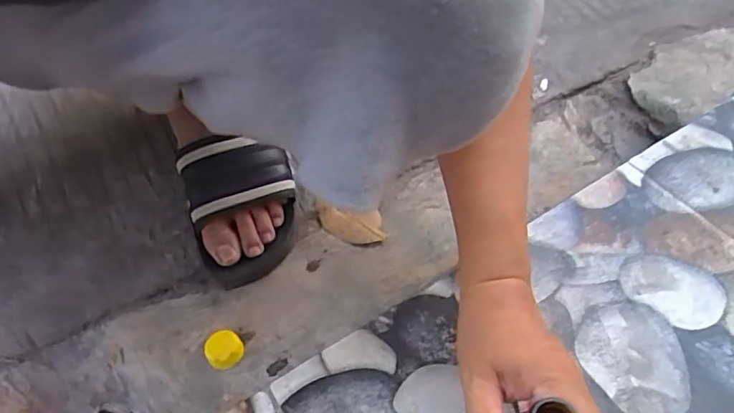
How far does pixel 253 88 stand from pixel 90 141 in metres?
0.427

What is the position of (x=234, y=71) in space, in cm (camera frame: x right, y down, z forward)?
(-6.3, -6.4, 26.8)

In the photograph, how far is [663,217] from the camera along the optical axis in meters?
0.524

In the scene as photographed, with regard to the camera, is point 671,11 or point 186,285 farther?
point 671,11

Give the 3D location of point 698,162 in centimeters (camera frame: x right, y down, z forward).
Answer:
(33.4, -4.4, 57.3)

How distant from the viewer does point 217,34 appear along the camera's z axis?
258 mm

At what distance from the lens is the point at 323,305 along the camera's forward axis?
1.642 feet

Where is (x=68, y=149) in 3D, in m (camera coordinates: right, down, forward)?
(-0.324, -0.062, 0.616)

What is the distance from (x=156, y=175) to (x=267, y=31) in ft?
1.328

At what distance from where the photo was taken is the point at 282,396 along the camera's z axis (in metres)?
0.450

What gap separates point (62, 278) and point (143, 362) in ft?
0.428

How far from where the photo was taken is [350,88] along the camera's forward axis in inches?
9.01

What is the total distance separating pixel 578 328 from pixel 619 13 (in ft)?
1.646

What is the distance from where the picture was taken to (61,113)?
646 mm

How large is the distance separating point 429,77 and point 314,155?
62 millimetres

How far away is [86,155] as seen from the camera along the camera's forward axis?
0.609 metres

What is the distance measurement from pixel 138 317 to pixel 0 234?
0.598ft

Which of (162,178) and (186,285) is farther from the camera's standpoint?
(162,178)

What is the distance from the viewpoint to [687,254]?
1.625 feet

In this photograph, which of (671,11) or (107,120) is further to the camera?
(671,11)

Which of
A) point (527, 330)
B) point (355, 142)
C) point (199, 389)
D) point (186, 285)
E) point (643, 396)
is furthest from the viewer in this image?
point (186, 285)

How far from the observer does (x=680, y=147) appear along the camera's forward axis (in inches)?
23.26

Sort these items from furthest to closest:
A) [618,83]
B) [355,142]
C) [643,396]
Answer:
[618,83] > [643,396] > [355,142]
